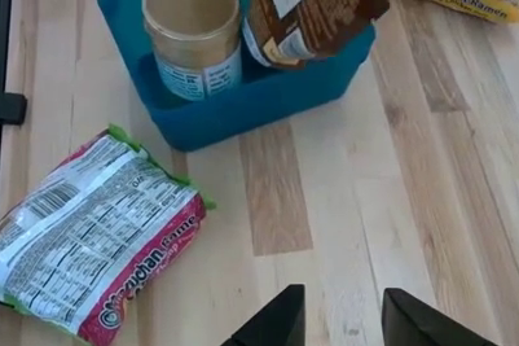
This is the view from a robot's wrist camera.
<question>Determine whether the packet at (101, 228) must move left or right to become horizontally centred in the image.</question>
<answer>Right.</answer>
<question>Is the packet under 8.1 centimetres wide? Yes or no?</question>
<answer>No.</answer>
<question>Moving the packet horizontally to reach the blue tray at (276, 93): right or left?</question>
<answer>Right.</answer>
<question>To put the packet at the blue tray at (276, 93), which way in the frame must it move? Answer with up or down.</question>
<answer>Up.</answer>
